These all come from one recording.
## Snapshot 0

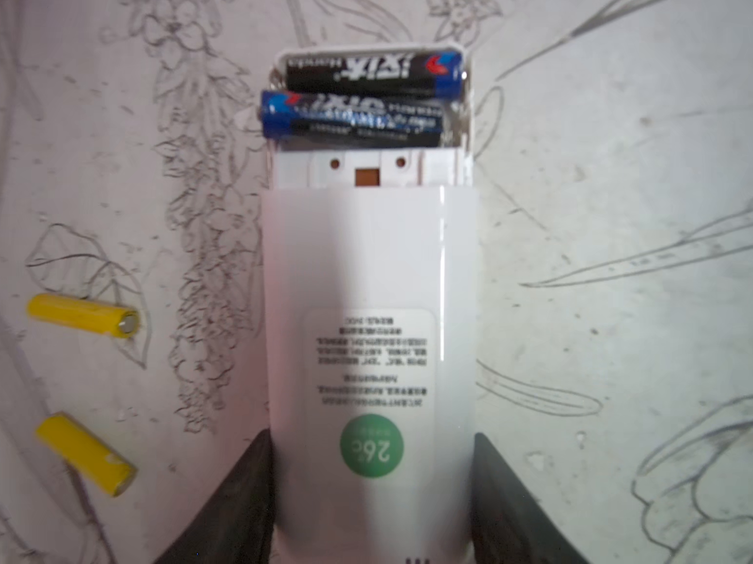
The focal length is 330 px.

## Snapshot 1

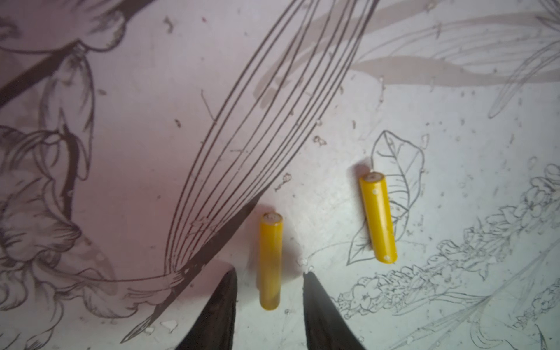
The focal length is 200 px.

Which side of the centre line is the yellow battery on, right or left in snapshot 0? left
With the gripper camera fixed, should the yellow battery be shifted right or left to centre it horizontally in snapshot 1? left
